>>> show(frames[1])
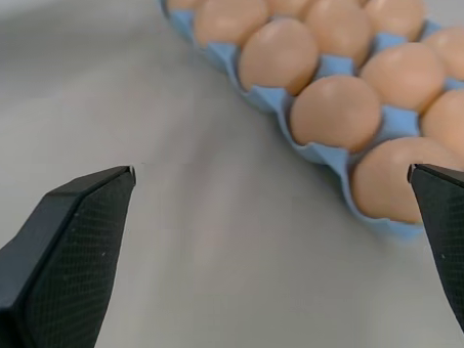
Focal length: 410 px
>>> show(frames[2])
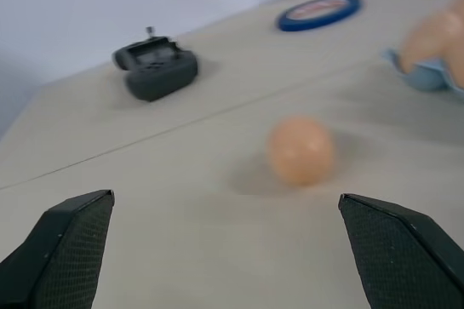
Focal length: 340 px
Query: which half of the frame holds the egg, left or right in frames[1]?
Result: Right
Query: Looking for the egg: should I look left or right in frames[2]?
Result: Right
